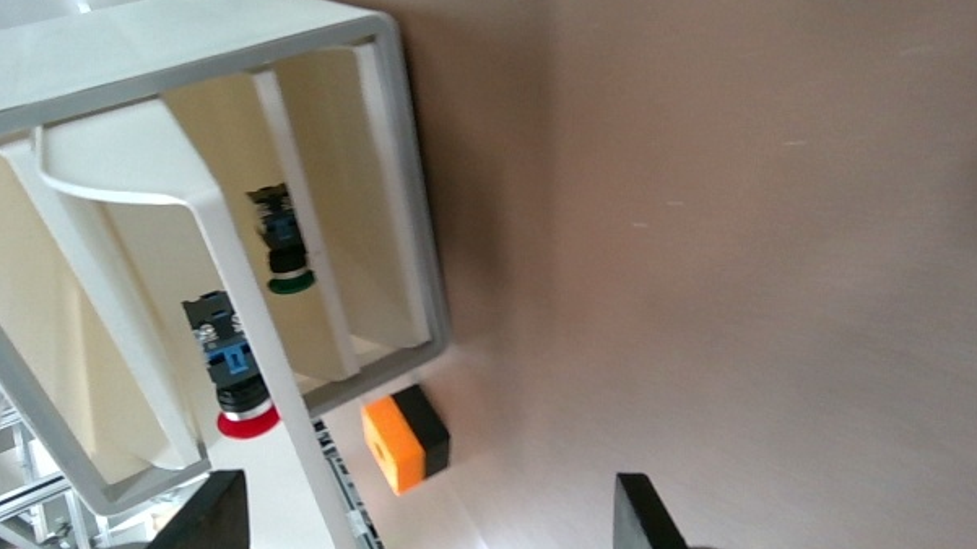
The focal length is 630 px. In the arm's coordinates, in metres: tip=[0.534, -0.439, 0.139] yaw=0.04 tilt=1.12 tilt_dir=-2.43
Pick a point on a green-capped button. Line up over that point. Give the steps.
Green-capped button: at (283, 259)
Spot straight below the gripper: (781, 303)
Offset right in the image ≈ -0.305 m
Offset up in the image ≈ -0.135 m (as if seen from straight overhead; perspective puts the point's pixel above the landing spot)
Image right, in the arm's axes = (cos(yaw), sin(yaw)) = (cos(0.04), sin(0.04)) = (0.999, 0.040)
Image up, in the arm's axes = (-sin(yaw), cos(yaw)) = (-0.040, 0.999)
Move = offset right · image right + offset up · image up = -0.305 · (0.999, 0.040) + (-0.135) · (-0.040, 0.999) = (-0.299, -0.147) m
Goal = tip + move = (0.534, -0.439) + (-0.299, -0.147) = (0.235, -0.586) m
Length of the move = √((-0.299)² + (-0.147)²) = 0.333 m
Already lined up (within 0.02 m)? 0.333 ≥ 0.02, so no
